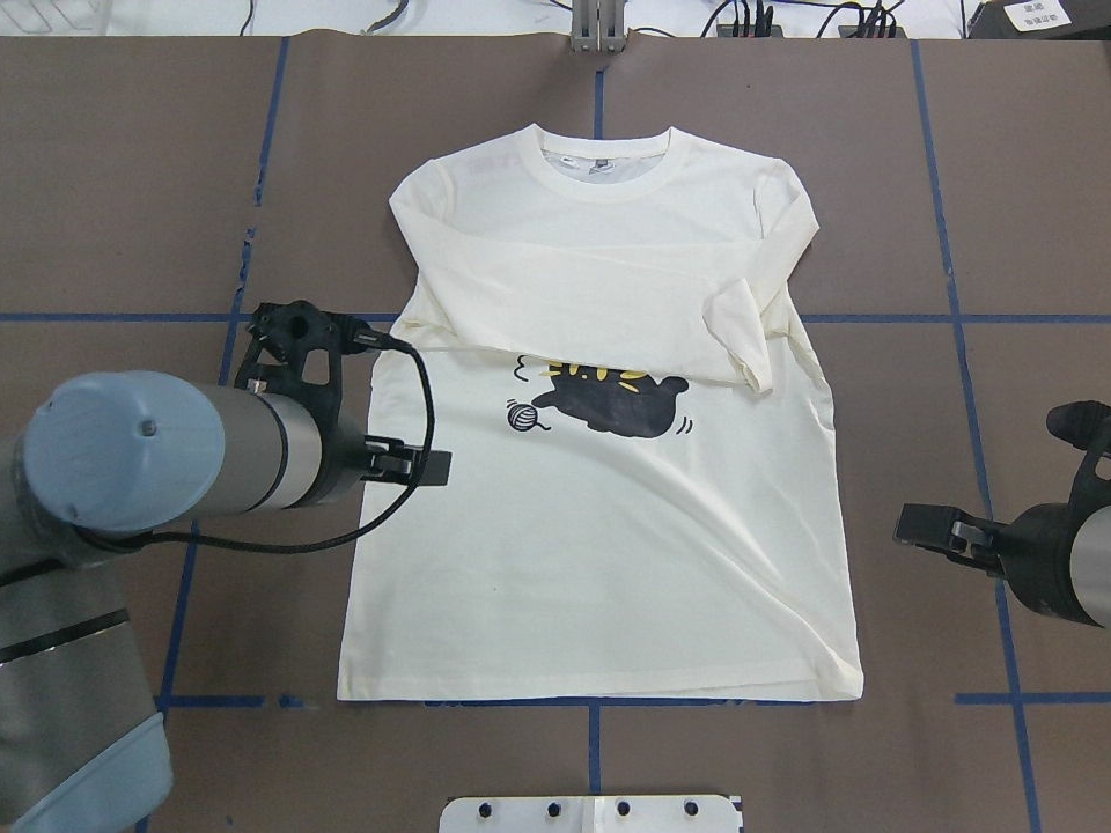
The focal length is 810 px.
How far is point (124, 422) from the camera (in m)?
0.376
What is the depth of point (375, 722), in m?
0.747
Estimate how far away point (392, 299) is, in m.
0.901
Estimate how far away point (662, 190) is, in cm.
96.0
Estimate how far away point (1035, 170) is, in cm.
97.7
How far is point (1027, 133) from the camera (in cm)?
99.3
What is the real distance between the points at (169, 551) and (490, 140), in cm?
57.8
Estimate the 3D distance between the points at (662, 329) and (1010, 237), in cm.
42.4
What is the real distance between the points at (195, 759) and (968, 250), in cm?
95.6
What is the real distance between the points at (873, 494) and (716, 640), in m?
0.219
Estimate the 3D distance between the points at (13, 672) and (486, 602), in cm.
42.2
